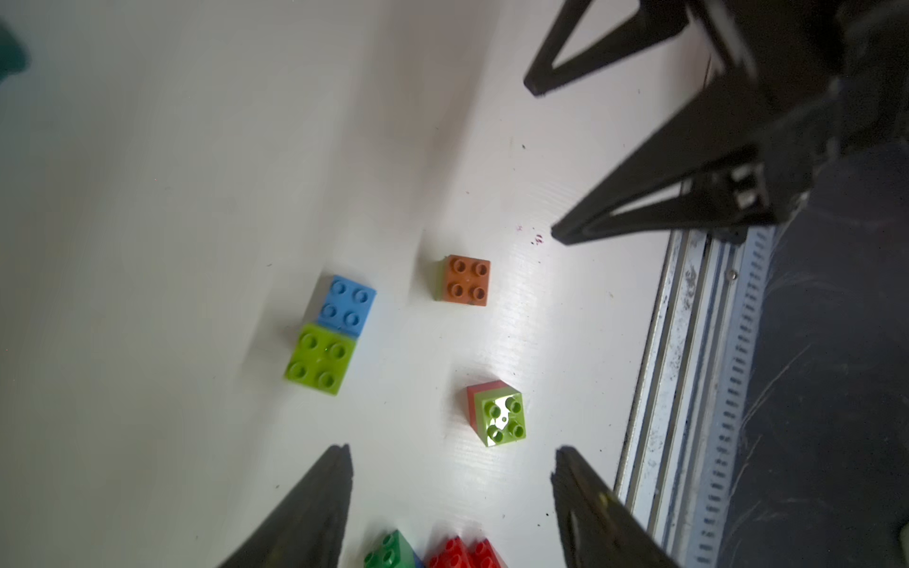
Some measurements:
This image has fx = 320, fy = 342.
If a scanner bar swept this photo starting at its right side, which would it pass over sooner, the green brick seen at (x=320, y=359) or the orange brick seen at (x=465, y=273)?
the orange brick
Reading the photo row by row from the bottom, which of the green brick seen at (x=320, y=359) or the orange brick seen at (x=465, y=273) would you reach first?
the green brick
With the camera turned upside down around its lens axis, which side of the orange brick seen at (x=465, y=273) would the green brick seen at (x=320, y=359) be on, right or left?
right
